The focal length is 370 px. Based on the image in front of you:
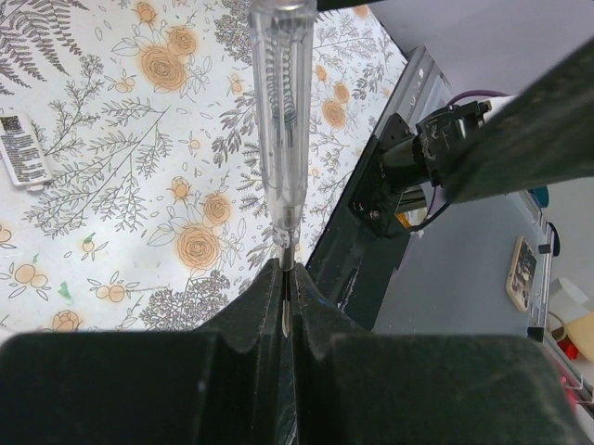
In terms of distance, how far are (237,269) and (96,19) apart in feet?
0.82

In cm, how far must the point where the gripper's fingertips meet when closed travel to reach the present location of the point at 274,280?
3.3

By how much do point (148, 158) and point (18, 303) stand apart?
5.74 inches

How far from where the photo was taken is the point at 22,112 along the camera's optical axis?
263mm

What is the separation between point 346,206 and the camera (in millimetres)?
454

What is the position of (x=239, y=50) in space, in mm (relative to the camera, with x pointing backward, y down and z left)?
(-398, -193, 55)

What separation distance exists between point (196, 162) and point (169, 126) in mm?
40

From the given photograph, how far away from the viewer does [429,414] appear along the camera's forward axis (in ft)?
0.10

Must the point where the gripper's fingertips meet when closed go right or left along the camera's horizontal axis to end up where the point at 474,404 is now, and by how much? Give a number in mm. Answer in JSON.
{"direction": "right", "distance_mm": 17}

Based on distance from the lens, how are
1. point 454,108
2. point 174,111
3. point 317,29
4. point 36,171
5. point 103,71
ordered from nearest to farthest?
1. point 36,171
2. point 103,71
3. point 174,111
4. point 454,108
5. point 317,29

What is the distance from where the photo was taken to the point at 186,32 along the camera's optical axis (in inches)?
14.22

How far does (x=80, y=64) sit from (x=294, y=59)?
0.30 meters

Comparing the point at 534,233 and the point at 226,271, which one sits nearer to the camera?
the point at 226,271

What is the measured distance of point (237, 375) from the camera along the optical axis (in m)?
0.05

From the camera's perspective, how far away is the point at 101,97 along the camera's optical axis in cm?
30.0

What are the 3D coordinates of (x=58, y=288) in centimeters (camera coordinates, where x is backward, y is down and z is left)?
(-25.6, 4.5, 16.4)

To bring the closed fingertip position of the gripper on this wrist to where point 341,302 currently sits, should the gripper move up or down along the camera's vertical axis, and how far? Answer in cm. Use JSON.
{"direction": "down", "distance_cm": 7.0}

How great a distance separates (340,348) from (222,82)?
1.252 ft

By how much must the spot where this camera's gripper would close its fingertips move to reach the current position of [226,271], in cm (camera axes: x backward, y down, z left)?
(-18.8, 2.4, 5.7)

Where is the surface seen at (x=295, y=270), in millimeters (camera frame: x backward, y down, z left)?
(-129, 16, -2)

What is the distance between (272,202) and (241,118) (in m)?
0.30

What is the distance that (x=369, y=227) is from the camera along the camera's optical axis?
0.47m

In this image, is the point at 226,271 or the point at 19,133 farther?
the point at 226,271

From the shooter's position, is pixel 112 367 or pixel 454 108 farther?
pixel 454 108

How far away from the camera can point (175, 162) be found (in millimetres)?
328

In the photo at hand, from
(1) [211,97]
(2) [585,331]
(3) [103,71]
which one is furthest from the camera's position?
(2) [585,331]

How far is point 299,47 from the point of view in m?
0.07
